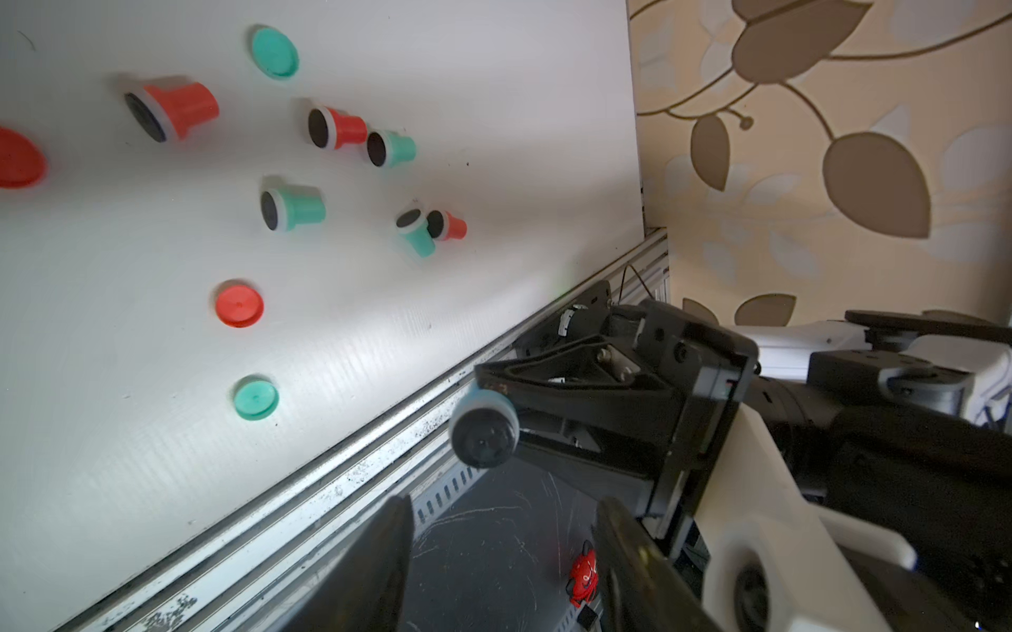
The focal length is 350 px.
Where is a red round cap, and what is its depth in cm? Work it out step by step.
Location: (240, 304)
Edge pixels: (239, 285), (239, 327)
Span in pixels = 327 - 285 = 42 px
Actual span: about 2.7 cm
Distance = focal length * actual span / span in pixels = 350 * 2.7 / 42 = 22.5 cm
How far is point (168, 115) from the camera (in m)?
0.187
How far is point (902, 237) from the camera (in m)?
0.444
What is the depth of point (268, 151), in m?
0.238
